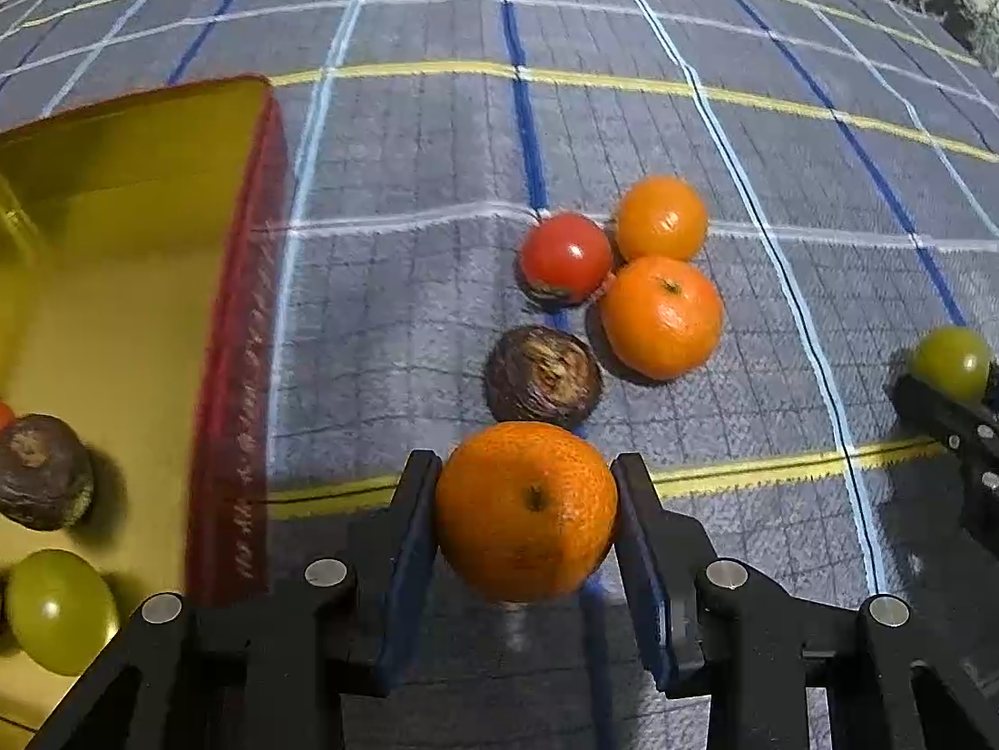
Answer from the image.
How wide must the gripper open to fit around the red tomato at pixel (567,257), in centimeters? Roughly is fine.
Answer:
3
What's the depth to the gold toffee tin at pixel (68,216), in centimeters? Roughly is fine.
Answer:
20
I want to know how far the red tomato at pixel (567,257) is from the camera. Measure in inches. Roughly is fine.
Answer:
7
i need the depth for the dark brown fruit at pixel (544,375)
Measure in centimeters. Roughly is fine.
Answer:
16
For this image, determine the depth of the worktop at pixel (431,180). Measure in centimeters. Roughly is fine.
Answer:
23
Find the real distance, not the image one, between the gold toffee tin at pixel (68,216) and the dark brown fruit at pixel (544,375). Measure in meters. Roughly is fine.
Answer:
0.23
